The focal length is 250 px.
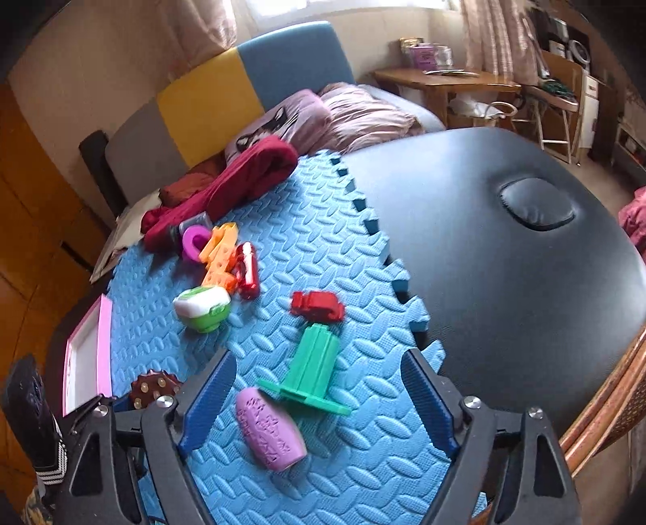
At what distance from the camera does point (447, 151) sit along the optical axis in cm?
35.2

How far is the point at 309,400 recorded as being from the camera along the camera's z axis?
15.4 cm

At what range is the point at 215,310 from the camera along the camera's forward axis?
0.23m

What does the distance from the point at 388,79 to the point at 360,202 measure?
935 millimetres

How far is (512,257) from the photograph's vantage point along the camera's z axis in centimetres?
20.9

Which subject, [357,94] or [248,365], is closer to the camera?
[248,365]

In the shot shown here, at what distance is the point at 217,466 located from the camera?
16.9cm

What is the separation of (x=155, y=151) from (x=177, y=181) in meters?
0.39

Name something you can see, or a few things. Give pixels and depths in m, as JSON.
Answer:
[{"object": "purple pod", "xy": [269, 429], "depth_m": 0.155}]

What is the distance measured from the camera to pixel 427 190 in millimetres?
298

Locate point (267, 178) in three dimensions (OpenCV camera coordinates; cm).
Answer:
(-8.0, -16.3, 36.2)

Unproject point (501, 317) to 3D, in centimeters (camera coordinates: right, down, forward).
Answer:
(16.9, 3.2, 18.1)

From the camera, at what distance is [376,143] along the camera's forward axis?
457 mm

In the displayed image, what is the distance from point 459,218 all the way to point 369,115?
0.39m

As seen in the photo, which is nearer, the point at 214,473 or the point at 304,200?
the point at 214,473

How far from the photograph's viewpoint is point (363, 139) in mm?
460

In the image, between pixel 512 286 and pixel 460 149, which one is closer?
pixel 512 286

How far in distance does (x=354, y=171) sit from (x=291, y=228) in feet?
0.51
